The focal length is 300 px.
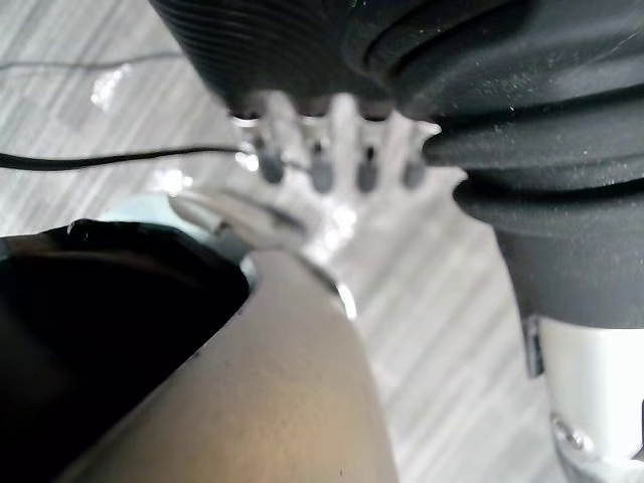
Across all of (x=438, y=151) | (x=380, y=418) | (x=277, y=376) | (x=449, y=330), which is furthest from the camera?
(x=449, y=330)

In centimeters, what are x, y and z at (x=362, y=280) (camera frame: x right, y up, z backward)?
(6.0, -5.7, -58.7)

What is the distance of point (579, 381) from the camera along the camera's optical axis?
7.1 centimetres

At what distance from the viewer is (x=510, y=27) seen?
0.044m

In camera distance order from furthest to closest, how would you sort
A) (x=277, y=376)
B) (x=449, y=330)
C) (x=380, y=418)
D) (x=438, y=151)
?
(x=449, y=330), (x=380, y=418), (x=277, y=376), (x=438, y=151)

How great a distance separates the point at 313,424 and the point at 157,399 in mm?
46

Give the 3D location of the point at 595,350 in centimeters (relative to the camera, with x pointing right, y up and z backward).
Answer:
(5.6, -2.1, -6.5)

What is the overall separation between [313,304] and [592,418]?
0.098 metres

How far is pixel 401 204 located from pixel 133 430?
546mm

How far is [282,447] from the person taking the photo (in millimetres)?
84

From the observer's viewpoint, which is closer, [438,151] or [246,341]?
[438,151]

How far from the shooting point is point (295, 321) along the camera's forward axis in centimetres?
12.7

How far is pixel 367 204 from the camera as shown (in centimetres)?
56.5

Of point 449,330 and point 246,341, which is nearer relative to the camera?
point 246,341

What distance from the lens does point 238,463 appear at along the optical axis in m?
0.074

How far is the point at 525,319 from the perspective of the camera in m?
0.075

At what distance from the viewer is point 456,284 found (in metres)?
0.602

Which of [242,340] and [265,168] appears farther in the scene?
[265,168]

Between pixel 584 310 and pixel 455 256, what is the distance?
0.562 m

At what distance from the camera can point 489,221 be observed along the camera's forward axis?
71 mm

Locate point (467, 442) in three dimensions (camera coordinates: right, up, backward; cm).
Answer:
(29.6, -41.9, -66.6)

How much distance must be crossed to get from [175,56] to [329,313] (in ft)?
2.012

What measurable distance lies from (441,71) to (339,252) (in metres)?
0.524
